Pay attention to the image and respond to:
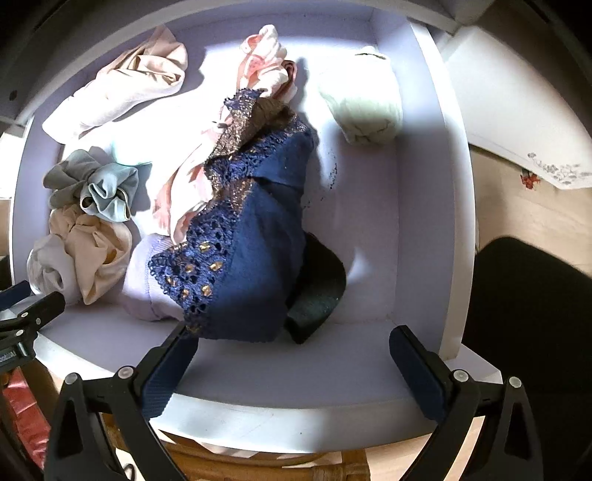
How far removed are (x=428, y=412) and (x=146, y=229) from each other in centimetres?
21.7

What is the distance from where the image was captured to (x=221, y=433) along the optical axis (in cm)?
7.3

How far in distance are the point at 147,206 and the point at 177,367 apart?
0.139 metres

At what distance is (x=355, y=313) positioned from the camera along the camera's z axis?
160 millimetres

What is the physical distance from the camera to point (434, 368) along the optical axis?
0.222ft

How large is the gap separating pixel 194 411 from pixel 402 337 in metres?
0.102

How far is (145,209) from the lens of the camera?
0.514ft

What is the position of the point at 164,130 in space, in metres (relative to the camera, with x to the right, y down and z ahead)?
(-0.113, -0.110, 0.149)

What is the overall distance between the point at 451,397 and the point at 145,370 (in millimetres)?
110

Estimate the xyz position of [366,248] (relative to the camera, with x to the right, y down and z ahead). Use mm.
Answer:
(50, -6, 154)

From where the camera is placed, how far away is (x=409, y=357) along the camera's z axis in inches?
3.34

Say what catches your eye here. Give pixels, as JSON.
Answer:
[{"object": "navy lace garment", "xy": [251, 259]}, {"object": "pale green roll", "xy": [363, 107]}, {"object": "wicker stool", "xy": [258, 466]}]

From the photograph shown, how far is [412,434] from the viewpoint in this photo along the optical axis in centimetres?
6.7

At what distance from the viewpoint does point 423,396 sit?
0.220 feet

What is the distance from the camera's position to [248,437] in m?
0.073
